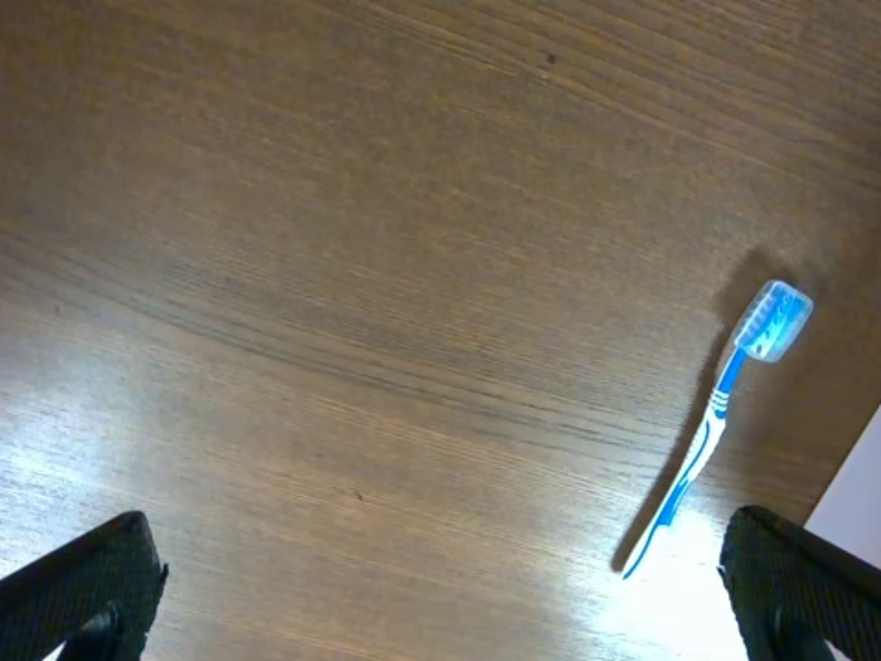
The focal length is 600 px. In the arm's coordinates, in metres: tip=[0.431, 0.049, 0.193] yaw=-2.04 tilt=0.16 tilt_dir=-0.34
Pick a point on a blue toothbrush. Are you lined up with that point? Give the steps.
Blue toothbrush: at (773, 318)
Spot straight below the gripper: (455, 278)
Offset right in the image ≈ 0.149 m
Offset up in the image ≈ -0.015 m
Image right, in the arm's axes = (cos(yaw), sin(yaw)) = (cos(-2.04), sin(-2.04)) = (-0.452, -0.892)
Image up, in the arm's axes = (-sin(yaw), cos(yaw)) = (0.892, -0.452)
Move = offset right * image right + offset up * image up = 0.149 * (-0.452, -0.892) + (-0.015) * (0.892, -0.452) = (-0.081, -0.126) m
Target = tip + move = (0.431, 0.049) + (-0.081, -0.126) = (0.350, -0.077) m
Distance to move = sqrt((-0.081)^2 + (-0.126)^2) = 0.150 m
Lined up (within 0.02 m)? 0.150 >= 0.02, so no
